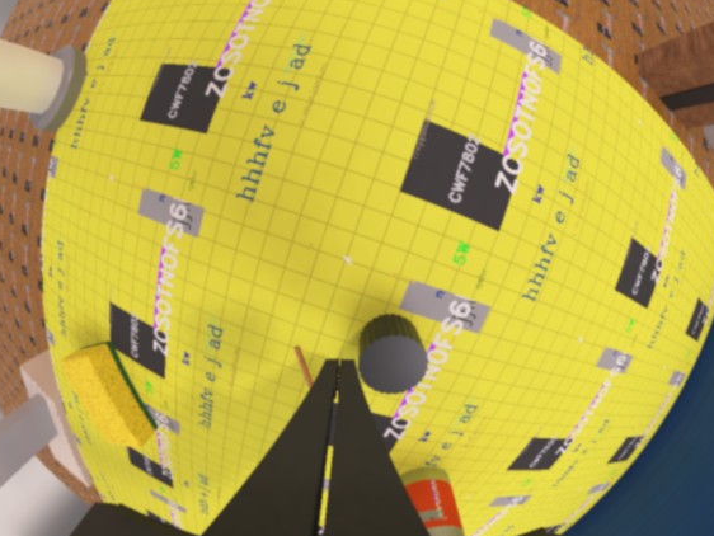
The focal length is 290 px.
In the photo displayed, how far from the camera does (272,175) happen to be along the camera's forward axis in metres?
0.163

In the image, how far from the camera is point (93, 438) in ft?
0.765

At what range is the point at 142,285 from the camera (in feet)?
0.593

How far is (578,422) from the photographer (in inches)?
7.99

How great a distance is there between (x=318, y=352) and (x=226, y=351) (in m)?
0.068

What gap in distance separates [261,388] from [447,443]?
15.7 cm

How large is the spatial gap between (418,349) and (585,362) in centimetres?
17.1

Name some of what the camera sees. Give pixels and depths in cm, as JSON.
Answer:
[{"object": "cap", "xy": [391, 355], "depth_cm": 15.1}, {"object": "bottle", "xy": [436, 506], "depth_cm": 16.7}, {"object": "sponge", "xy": [109, 395], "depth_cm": 17.0}]

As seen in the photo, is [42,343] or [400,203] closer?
[400,203]

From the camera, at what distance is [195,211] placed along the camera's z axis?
0.553 feet

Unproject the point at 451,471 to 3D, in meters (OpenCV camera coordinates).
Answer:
(0.087, 0.188, 0.213)

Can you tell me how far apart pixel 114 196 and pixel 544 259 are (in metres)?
0.320

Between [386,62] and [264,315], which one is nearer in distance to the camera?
[386,62]

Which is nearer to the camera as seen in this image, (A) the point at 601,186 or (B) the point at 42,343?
(A) the point at 601,186

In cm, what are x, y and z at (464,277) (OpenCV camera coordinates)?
(6.7, 0.6, 17.4)

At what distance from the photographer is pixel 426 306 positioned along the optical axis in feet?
0.586

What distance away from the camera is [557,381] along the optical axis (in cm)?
19.1

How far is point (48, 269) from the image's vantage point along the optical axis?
0.182m
